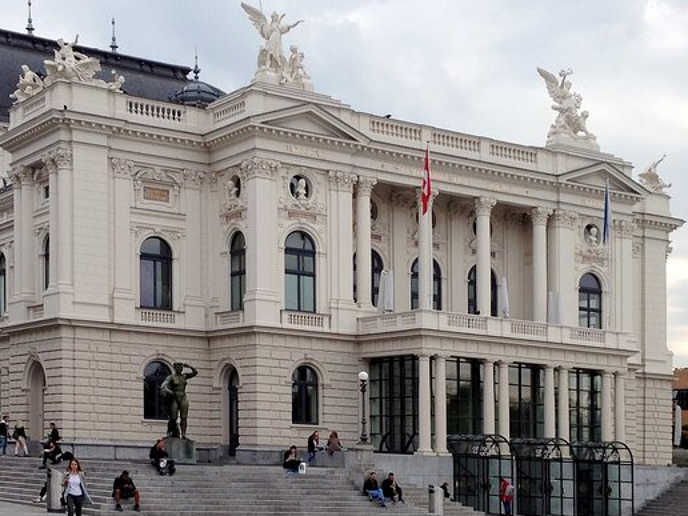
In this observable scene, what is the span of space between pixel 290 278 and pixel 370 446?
11.9 m

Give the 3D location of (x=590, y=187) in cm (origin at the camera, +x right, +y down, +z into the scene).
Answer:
(1294, -372, 7683)

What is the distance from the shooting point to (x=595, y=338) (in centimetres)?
7323

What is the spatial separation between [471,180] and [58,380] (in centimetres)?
2326

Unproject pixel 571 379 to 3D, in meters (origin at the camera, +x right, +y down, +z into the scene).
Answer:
(11.43, 6.11, 73.30)

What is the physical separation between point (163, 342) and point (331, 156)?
11.6 m

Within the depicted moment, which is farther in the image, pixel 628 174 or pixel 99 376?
pixel 628 174

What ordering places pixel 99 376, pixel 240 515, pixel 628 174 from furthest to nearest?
pixel 628 174 → pixel 99 376 → pixel 240 515

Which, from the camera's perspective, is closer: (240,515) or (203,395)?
(240,515)

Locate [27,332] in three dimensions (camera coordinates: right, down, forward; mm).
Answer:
(-14250, 3359, 65005)

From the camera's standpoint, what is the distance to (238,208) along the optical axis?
6581 centimetres

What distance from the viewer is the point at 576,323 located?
7660cm

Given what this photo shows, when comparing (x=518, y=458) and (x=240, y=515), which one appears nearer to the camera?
(x=240, y=515)

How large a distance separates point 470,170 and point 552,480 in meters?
15.7

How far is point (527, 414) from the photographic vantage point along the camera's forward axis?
71218 millimetres

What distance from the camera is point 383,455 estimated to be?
60.9 metres

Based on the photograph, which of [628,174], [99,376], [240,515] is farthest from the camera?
[628,174]

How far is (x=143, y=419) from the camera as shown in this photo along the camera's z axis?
210 ft

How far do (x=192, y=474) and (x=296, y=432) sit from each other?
1323cm

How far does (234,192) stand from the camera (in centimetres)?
6625

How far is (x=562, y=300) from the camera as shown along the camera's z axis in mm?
75532

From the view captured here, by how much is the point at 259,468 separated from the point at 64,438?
10791 mm

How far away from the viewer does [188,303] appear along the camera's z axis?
6626cm
